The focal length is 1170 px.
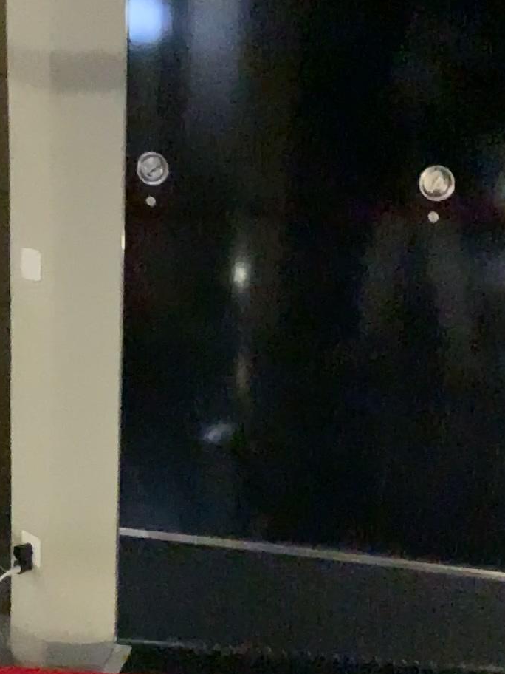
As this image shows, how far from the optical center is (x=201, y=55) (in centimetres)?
283

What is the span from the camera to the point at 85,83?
9.57 feet

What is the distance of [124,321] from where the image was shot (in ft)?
9.93

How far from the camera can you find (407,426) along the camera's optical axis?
9.64 ft

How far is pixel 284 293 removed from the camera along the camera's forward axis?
293 centimetres

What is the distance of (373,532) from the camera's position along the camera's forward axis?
2996mm

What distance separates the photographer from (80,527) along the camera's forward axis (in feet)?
10.5

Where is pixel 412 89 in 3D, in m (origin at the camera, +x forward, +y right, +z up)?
(2.78, 0.37, 0.58)

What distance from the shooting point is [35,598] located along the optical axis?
3.34 m

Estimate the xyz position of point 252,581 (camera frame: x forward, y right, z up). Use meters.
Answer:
(3.07, 0.00, -0.65)

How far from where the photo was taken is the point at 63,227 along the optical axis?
3.01 metres
